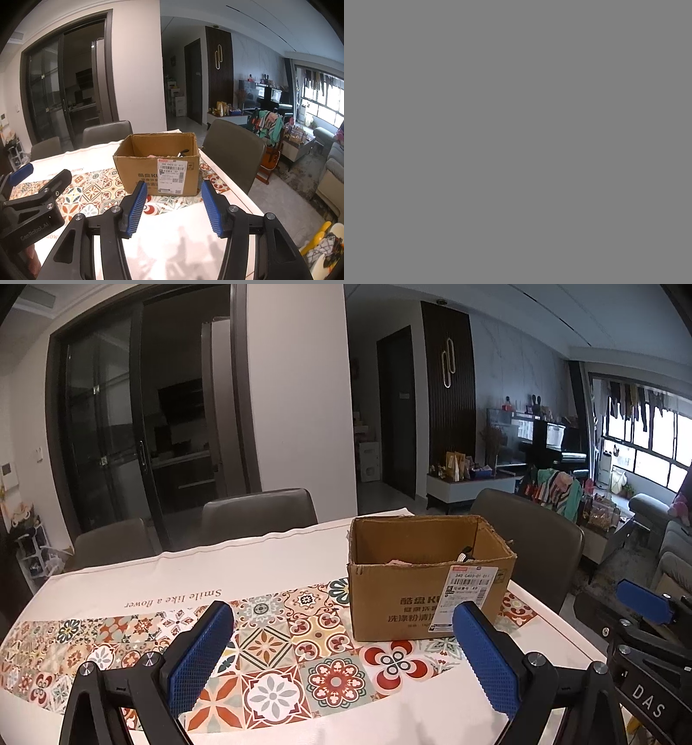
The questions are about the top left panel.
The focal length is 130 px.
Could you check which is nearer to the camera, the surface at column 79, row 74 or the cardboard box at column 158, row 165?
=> the cardboard box at column 158, row 165
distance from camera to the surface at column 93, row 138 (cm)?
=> 76.4 cm
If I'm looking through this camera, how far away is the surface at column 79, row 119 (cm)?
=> 286.6 cm
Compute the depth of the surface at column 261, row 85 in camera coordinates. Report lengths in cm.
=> 262.5 cm
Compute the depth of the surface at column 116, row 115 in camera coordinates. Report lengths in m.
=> 1.470 m
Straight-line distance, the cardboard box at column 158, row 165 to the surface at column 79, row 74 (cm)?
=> 386.1 cm
